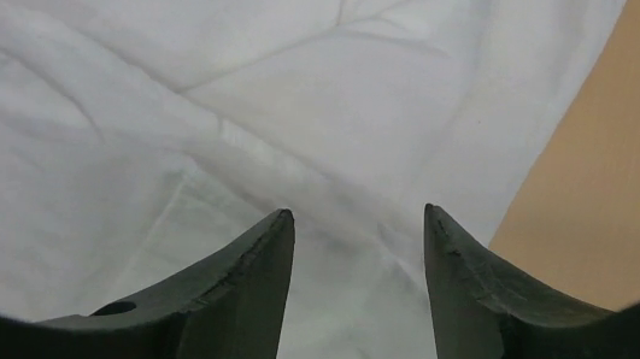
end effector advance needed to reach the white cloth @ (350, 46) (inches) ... 4
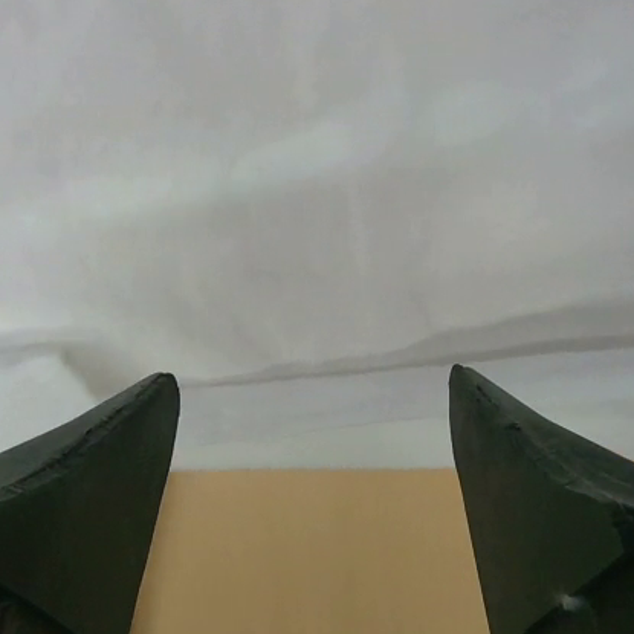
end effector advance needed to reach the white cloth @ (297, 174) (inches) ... 6
